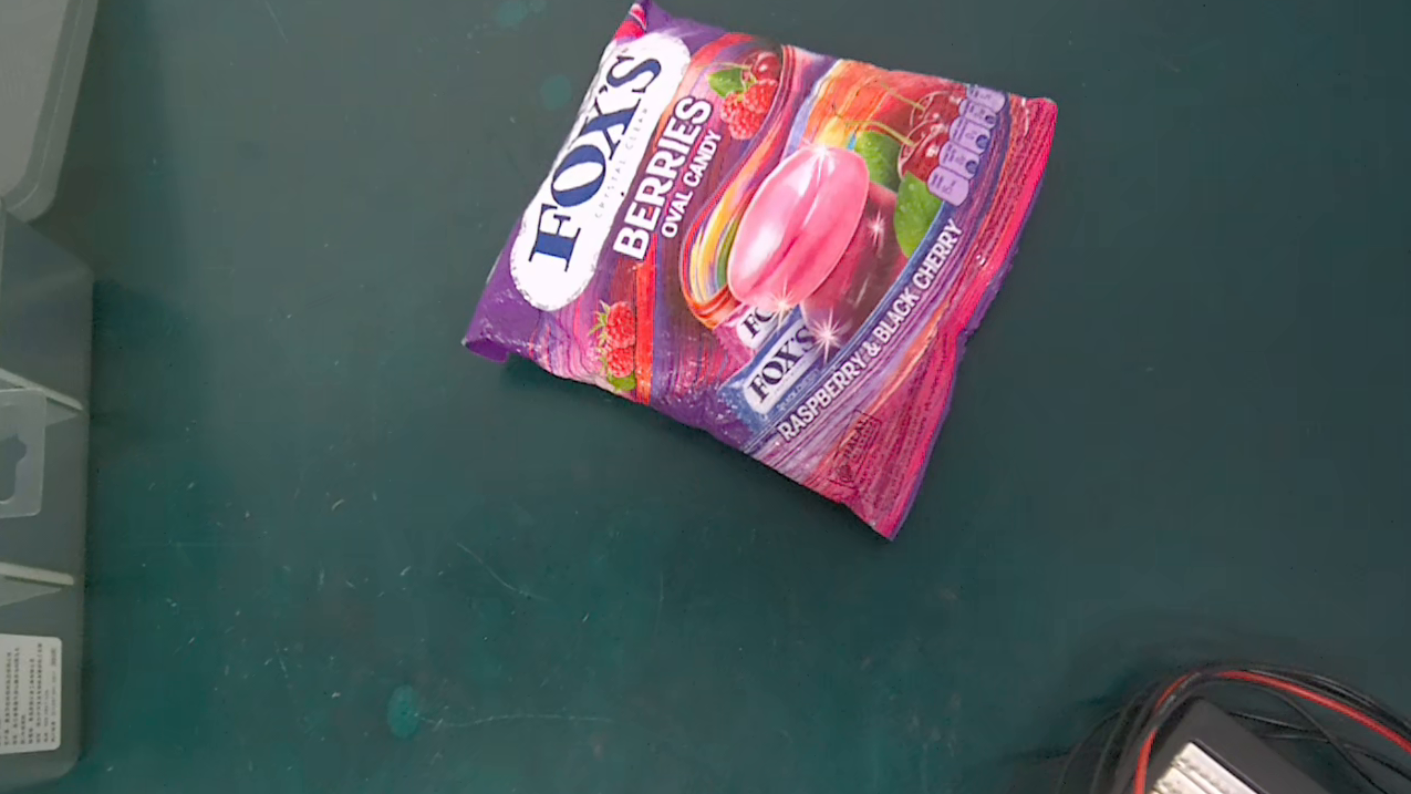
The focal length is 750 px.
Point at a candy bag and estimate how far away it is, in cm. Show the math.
Position in the image: (753, 265)
Edge pixels: (565, 143), (976, 322)
Apparent size = √((976 - 565)² + (322 - 143)²) = 448 px
True size ≈ 14.0 cm
Depth = focal length · true size / apparent size = 750 · 14.0 / 448 = 23.4 cm
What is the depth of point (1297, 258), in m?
0.219
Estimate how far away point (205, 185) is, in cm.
31.2
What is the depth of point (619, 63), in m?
0.251
